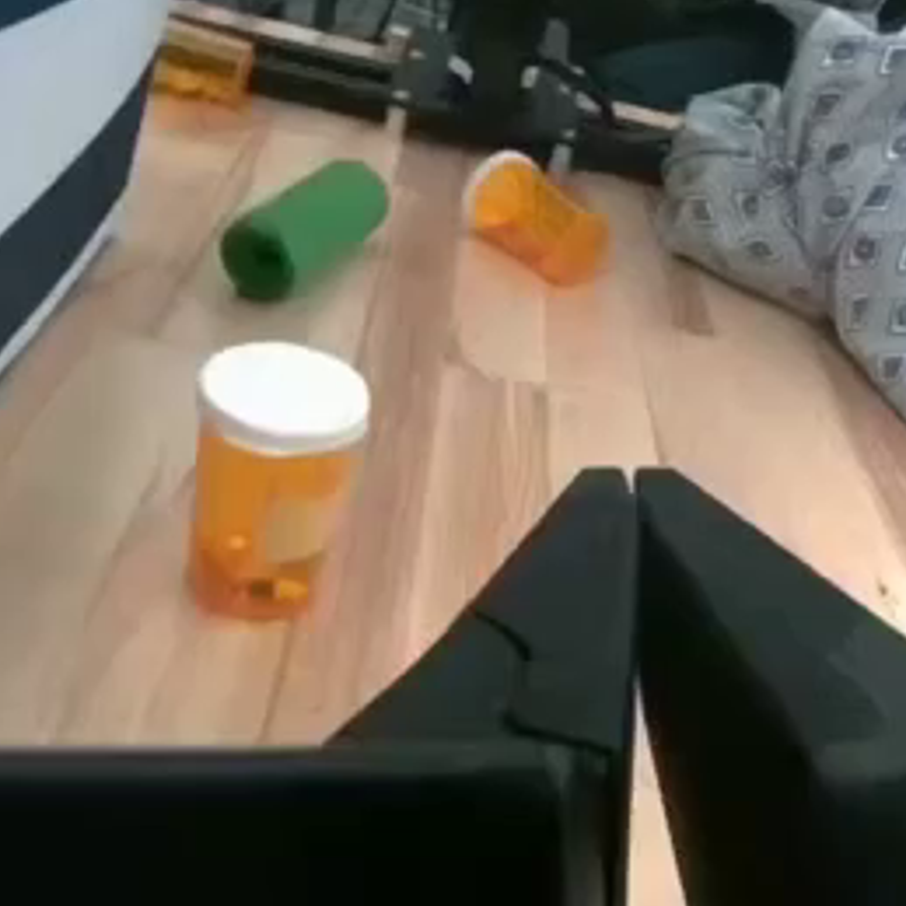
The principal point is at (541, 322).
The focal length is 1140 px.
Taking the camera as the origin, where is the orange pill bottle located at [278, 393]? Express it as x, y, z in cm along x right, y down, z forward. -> (-7.1, 1.9, 30.9)
